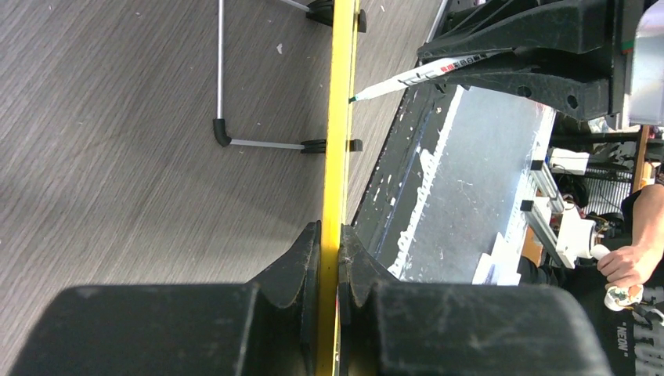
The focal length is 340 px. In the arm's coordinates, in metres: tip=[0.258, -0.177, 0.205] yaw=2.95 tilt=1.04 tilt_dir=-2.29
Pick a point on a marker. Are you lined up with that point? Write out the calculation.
Marker: at (448, 64)
Spot straight below the gripper: (185, 204)
Offset right in the image ≈ 0.115 m
Offset up in the image ≈ 0.100 m
Image right, in the arm's axes = (cos(yaw), sin(yaw)) = (cos(2.95), sin(2.95)) = (-0.982, 0.190)
Image up, in the arm's axes = (-sin(yaw), cos(yaw)) = (-0.190, -0.982)
Move = offset right × image right + offset up × image up = 0.115 × (-0.982, 0.190) + 0.100 × (-0.190, -0.982) = (-0.132, -0.076) m
Target = tip + move = (0.258, -0.177) + (-0.132, -0.076) = (0.126, -0.253) m
Distance to move = √((-0.132)² + (-0.076)²) = 0.152 m
Lined up (within 0.02 m)? 0.152 ≥ 0.02, so no
